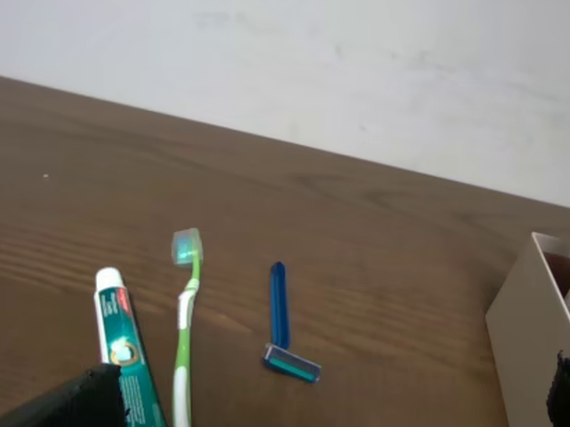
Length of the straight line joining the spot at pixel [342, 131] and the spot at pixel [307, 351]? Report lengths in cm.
35.8 centimetres

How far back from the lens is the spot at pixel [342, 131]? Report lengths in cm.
60.1 centimetres

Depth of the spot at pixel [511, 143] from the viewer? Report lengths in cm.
56.9 centimetres

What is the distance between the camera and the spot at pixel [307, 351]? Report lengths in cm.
31.6 centimetres

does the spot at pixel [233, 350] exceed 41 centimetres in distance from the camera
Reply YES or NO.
NO

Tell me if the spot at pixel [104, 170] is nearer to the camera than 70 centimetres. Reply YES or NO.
YES

